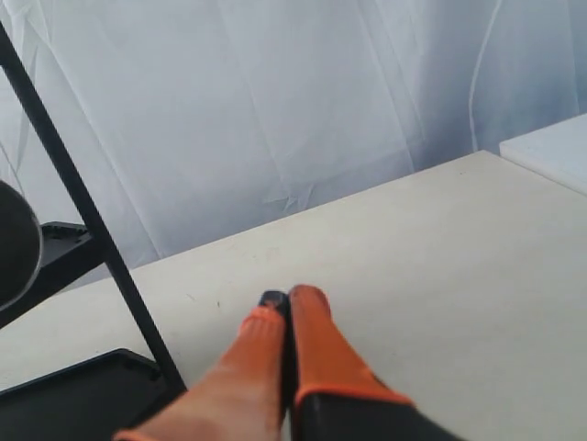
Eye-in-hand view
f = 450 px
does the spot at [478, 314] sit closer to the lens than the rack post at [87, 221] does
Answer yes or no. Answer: no
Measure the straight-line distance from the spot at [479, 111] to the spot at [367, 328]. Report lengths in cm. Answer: 52.7 centimetres
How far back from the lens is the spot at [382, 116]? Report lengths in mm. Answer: 779 millimetres
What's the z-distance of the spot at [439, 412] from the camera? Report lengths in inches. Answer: 13.3 inches
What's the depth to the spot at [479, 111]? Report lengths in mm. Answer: 804 millimetres
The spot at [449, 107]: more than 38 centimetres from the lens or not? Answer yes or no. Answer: yes
